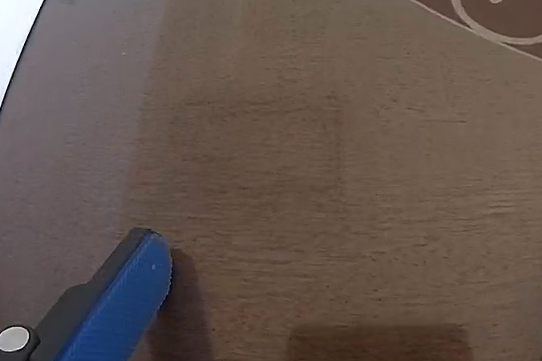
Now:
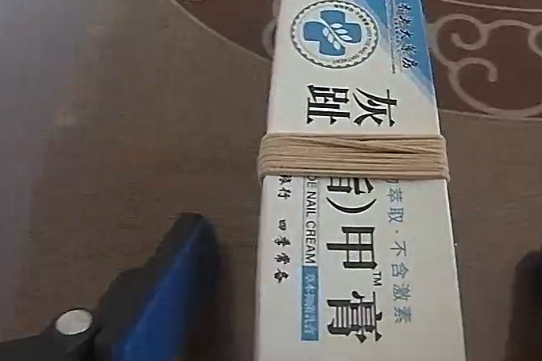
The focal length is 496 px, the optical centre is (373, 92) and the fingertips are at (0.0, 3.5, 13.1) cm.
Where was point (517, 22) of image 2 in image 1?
out of view
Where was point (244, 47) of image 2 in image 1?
[433, 9]
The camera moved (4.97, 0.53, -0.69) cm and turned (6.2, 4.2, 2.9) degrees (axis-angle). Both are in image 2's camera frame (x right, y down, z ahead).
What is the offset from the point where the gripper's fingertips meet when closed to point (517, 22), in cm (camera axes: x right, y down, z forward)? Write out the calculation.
Match in image 1: out of view, so can't triangulate
Depth by eye ≈ 17.2 cm
Right of the camera ≈ 5.2 cm
Down from the camera ≈ -2.5 cm
From the fingertips = (right, down, depth) − fingertips = (5.2, -2.5, 17.2) − (0.0, 3.5, 13.1) = (5.2, -6.0, 4.1) cm
Between the fingers? no
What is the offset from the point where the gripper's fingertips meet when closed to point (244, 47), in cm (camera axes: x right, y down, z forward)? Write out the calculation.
Match in image 1: (433, 9)
Lens distortion: small
Corrected for the turn = (433, 9) rotated by (-6.2, -4.2, -2.9) degrees = (393, 62)
Shift in x = 393 − 244 = 149 px
Pixels from centre = 393 − 373 = 20 px
Depth = (focal length × move right − pixels from centre × move ahead) / shift = (496 × 4.97 − 20 × (-0.69)) / 149 = (2465.12 − (-13.8)) / 149 = 2478.92 / 149 = 16.6 cm
Right of the camera = (x − centre x) × depth / focal length = (244 − 373) × 16.6 / 496 = -4.3 cm
Down from the camera = (y − centre y) × depth / focal length = (47 − 92) × 16.6 / 496 = -1.5 cm
From the fingertips = (right, down, depth) − fingertips = (-4.3, -1.5, 16.6) − (0.0, 3.5, 13.1) = (-4.3, -5.0, 3.5) cm
Between the fingers? no
